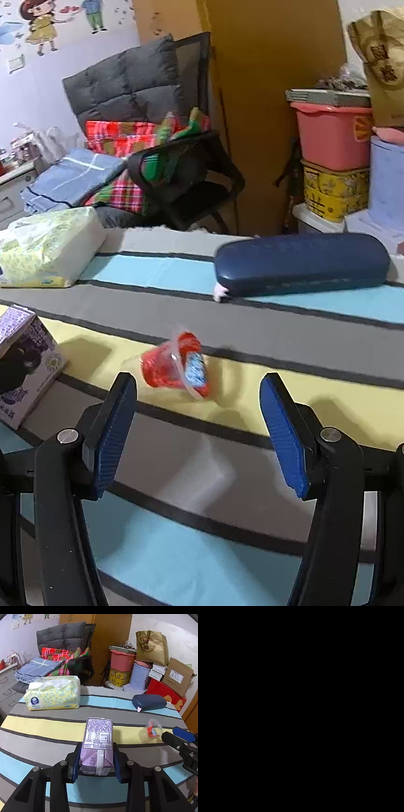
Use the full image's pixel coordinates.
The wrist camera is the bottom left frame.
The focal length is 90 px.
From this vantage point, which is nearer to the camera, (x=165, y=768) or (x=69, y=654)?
(x=165, y=768)

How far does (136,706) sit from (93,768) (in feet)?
0.678

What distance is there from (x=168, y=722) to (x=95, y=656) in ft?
2.568

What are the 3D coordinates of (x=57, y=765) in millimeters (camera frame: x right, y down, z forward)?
(-35, 43, 64)

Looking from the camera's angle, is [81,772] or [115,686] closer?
[81,772]

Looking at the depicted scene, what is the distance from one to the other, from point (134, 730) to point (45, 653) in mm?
760

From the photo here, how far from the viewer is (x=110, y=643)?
73.1 cm

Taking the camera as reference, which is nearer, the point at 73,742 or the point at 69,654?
the point at 73,742

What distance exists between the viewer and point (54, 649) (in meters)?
0.510

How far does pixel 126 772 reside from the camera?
63 millimetres

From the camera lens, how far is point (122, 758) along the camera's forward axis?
0.260ft

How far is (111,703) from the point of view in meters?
0.244

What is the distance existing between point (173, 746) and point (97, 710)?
0.174m

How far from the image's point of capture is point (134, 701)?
241 mm

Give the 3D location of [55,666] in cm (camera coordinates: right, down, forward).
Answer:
(-24.5, -27.8, 45.3)

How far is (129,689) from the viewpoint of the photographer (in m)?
0.846

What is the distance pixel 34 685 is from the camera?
0.558ft
